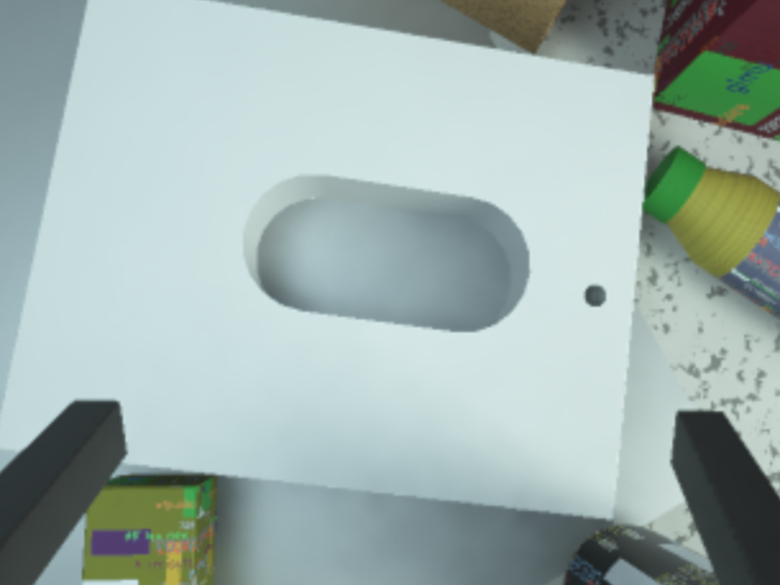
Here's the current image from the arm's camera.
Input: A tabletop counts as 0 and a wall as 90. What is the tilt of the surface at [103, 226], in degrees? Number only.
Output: 0
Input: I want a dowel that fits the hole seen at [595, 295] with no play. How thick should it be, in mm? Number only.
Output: 9
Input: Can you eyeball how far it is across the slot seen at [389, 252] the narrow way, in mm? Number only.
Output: 51
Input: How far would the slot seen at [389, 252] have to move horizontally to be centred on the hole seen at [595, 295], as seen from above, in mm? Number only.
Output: 79
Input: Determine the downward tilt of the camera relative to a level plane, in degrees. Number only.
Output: 83
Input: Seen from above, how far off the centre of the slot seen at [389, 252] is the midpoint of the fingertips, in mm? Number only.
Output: 55
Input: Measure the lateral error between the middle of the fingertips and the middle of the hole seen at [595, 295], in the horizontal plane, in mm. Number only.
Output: 91
